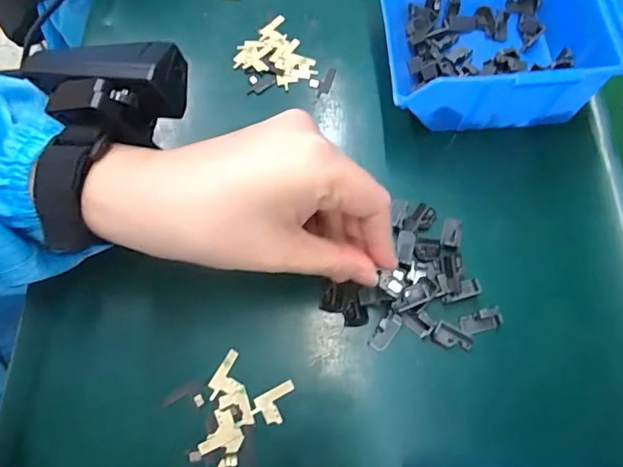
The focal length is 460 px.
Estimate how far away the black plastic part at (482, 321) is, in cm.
26.0
